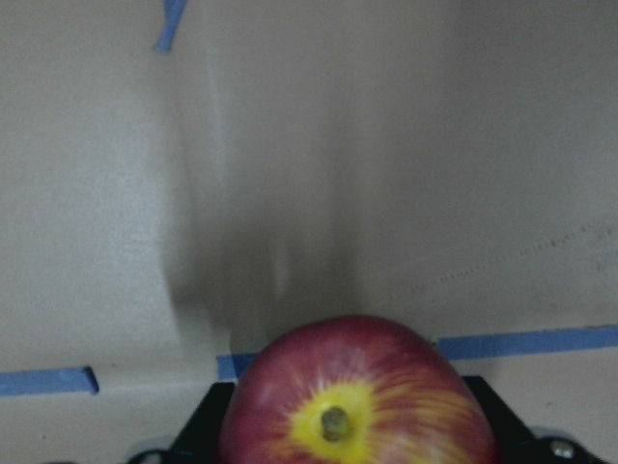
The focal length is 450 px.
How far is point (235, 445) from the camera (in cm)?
12.3
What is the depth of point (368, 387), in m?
0.119
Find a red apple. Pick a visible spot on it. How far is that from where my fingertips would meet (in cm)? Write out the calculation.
Where the fingertips would meet: pixel (343, 393), depth ≈ 16.0 cm
Red apple: pixel (351, 389), depth ≈ 12.0 cm
Forward = object depth - fingertip depth = 12.0 - 16.0 = -4.0 cm
Right of the fingertips ≈ -0.1 cm
Down from the fingertips ≈ -1.6 cm
Distance = √(forward² + right² + down²) = √((-4.0)² + (-0.1)² + (-1.6)²) = 4.3 cm
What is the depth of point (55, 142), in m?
0.119
